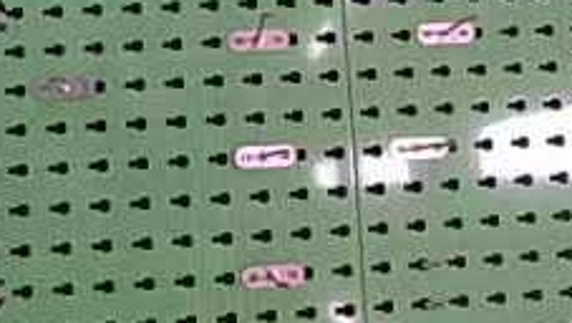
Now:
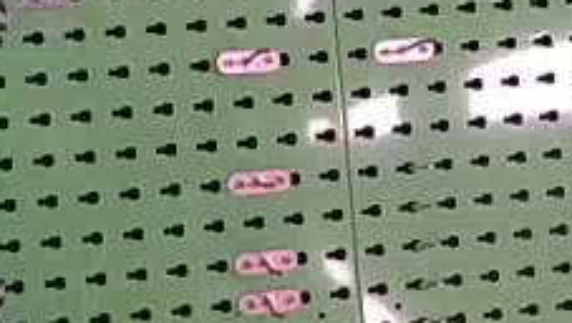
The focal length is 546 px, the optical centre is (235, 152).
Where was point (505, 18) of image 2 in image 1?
[518, 120]
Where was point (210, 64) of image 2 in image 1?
[227, 156]
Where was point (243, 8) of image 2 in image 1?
[261, 104]
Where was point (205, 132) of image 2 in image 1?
[221, 224]
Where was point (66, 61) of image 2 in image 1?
[87, 151]
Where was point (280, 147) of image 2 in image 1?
[295, 241]
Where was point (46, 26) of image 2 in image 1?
[69, 117]
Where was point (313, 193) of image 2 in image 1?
[326, 287]
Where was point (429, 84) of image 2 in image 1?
[443, 180]
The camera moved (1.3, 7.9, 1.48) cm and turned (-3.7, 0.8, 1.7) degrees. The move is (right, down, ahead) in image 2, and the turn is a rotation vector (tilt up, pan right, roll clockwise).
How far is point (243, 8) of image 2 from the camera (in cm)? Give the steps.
In image 1: (261, 104)
Lens distortion: small
With the camera's turn undone = (261, 104) rotated by (3.7, -0.8, -1.7) degrees = (252, 68)
Shift in y = 68 - 8 = 60 px
Pixels from centre = 68 - 152 = -84 px
Depth = (focal length · move down - pixels from centre · move ahead) / shift = (546 · 7.9 - (-84) · 1.48) / 60 = (4313.4 - (-124.32)) / 60 = 4437.72 / 60 = 74.0 cm
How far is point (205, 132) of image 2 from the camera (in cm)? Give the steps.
In image 1: (221, 224)
Lens distortion: small
With the camera's turn undone = (221, 224) rotated by (3.7, -0.8, -1.7) degrees = (215, 189)
Shift in y = 189 - 132 = 57 px
Pixels from centre = 189 - 152 = 37 px
Depth = (focal length · move down - pixels from centre · move ahead) / shift = (546 · 7.9 - 37 · 1.48) / 57 = (4313.4 - 54.76) / 57 = 4258.64 / 57 = 74.7 cm
